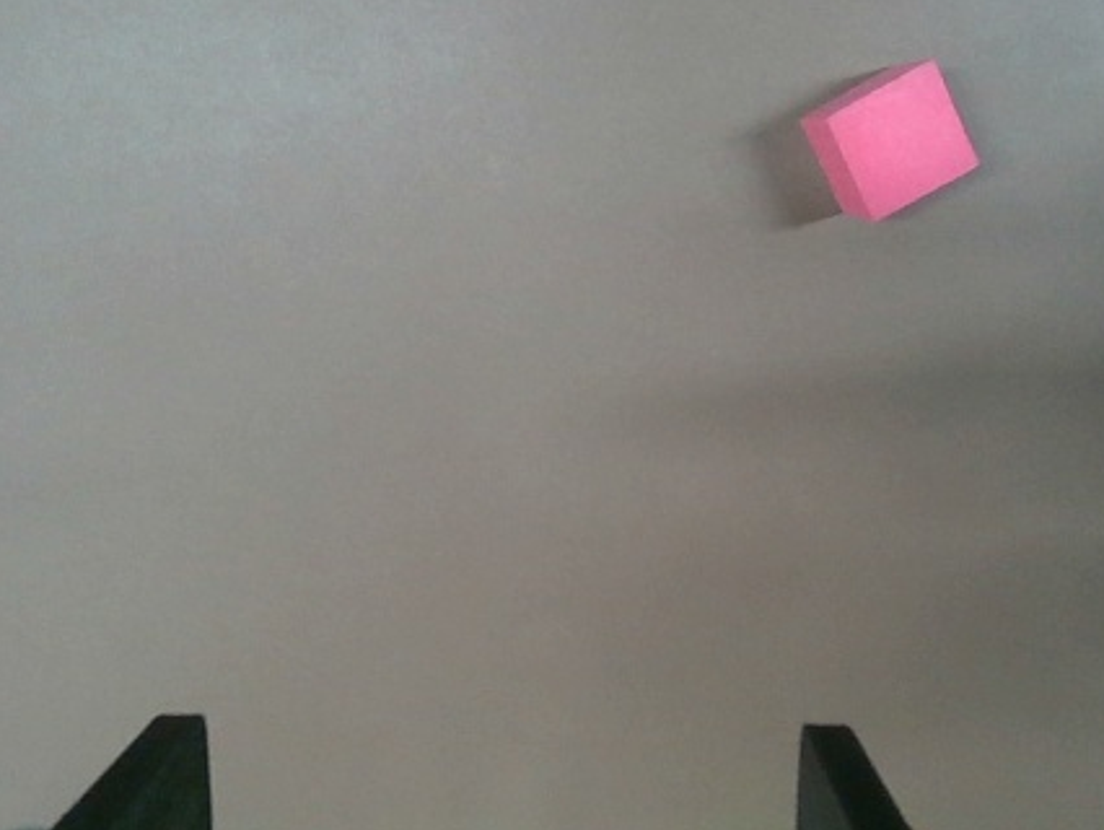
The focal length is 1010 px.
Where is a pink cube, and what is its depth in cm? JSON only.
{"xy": [890, 141], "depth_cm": 50.1}
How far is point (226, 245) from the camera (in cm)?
57.7
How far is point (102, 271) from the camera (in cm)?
58.1
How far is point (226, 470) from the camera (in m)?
0.612
